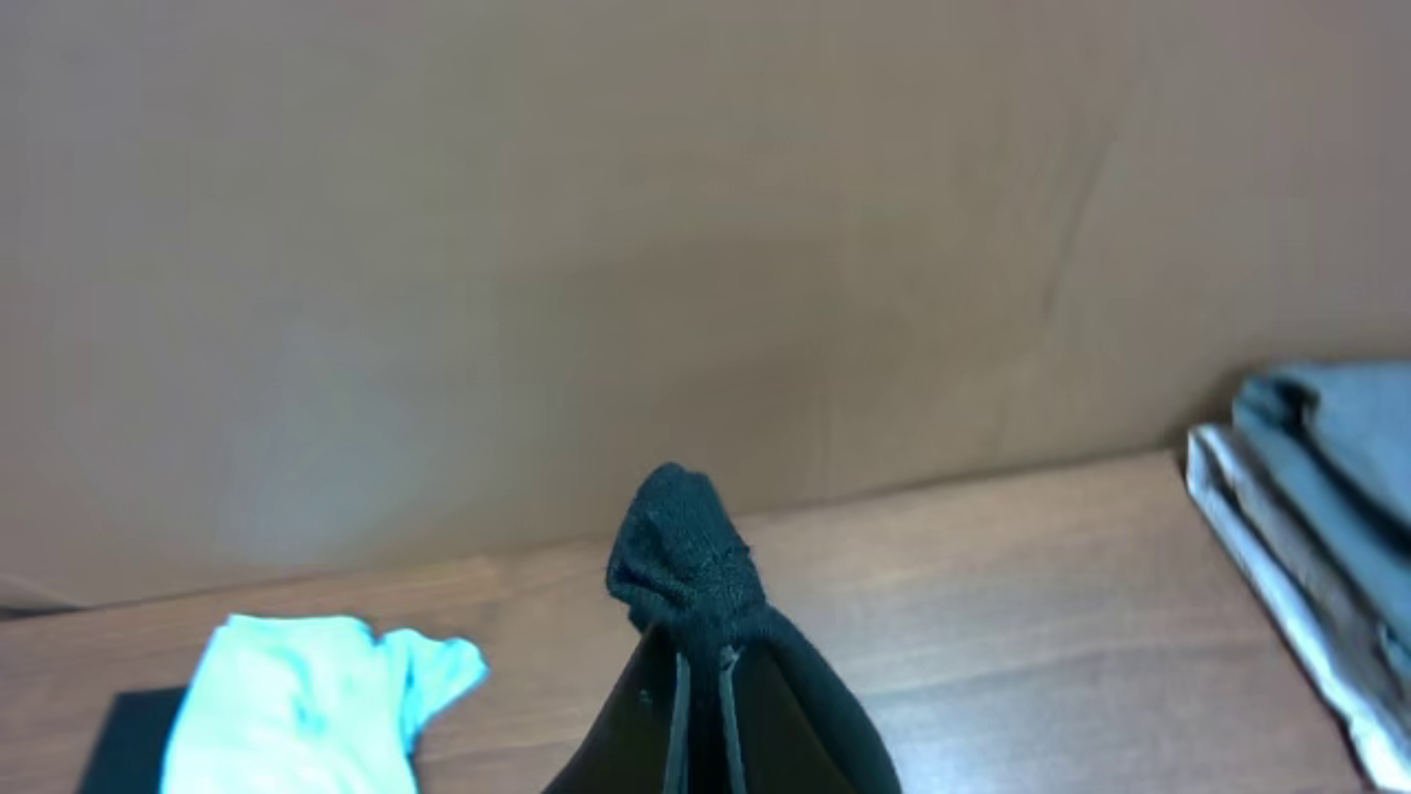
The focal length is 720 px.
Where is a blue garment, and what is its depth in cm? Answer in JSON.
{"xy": [316, 695], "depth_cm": 54.4}
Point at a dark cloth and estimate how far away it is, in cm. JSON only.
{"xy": [684, 574], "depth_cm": 10.3}
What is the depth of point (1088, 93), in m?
0.335
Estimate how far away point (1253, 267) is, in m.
0.458
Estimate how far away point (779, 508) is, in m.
0.619
